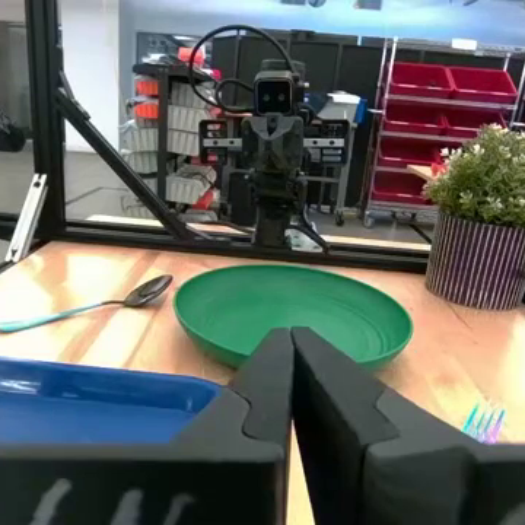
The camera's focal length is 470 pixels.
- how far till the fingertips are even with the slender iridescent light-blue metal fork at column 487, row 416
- 9.0 inches
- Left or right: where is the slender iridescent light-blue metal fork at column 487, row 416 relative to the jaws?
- Right
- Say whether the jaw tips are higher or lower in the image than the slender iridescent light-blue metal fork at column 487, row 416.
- Higher
